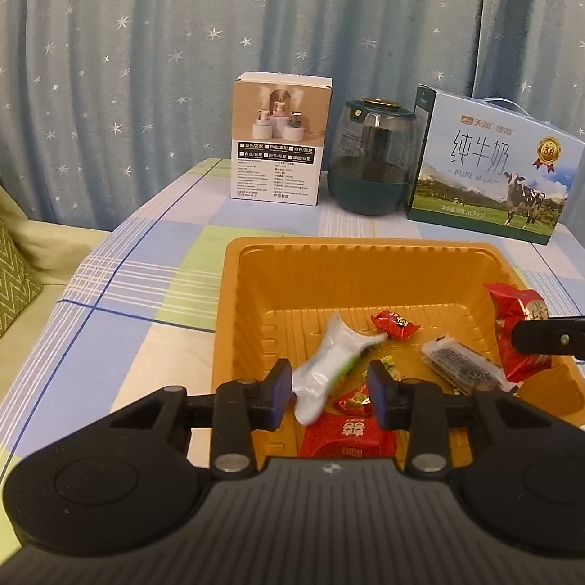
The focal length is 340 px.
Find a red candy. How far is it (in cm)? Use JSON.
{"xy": [388, 321], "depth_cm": 29.9}
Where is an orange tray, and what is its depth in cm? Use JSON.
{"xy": [281, 291], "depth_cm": 30.6}
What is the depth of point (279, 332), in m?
0.296
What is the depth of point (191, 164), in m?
0.693
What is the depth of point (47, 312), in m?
0.650
